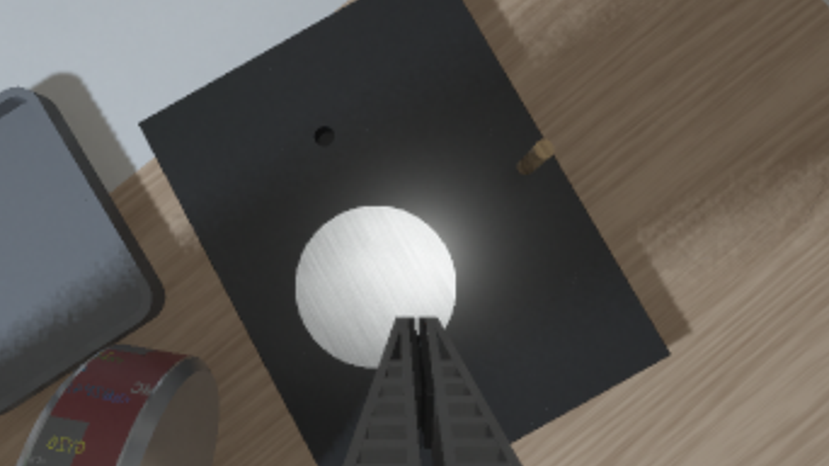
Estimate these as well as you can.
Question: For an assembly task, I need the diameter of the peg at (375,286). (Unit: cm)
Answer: 5.4

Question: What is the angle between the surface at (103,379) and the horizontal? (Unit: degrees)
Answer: 59

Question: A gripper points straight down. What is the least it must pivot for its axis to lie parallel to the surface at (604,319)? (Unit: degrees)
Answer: 90

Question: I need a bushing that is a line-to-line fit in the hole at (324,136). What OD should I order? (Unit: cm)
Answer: 0.8

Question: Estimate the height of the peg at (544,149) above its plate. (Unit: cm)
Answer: 3.8

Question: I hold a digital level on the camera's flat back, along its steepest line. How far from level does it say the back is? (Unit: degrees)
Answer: 3

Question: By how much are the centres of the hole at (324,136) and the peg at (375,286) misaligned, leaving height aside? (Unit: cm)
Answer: 6.3

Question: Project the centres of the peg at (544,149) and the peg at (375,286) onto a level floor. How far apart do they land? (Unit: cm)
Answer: 7.3

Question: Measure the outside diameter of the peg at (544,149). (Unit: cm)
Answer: 0.7

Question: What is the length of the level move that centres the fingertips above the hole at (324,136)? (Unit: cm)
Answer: 8.1

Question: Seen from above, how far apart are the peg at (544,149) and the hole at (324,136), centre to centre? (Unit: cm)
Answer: 8.2

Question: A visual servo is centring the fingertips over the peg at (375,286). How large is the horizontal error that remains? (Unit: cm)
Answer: 1.9

